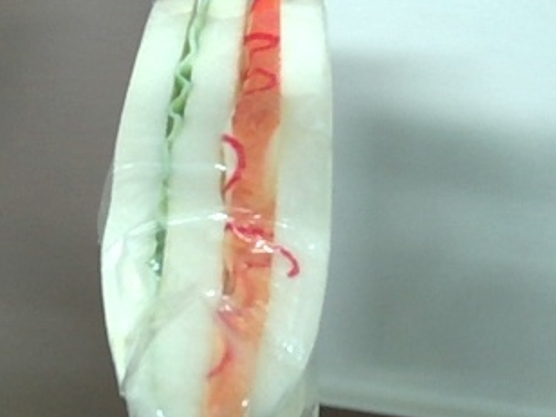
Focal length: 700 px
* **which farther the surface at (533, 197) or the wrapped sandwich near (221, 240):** the surface at (533, 197)
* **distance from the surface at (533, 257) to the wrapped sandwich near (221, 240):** 24.8 centimeters
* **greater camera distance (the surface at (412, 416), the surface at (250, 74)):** the surface at (412, 416)
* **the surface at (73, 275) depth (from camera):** 39.2 centimeters
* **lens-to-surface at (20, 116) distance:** 36.5 centimeters
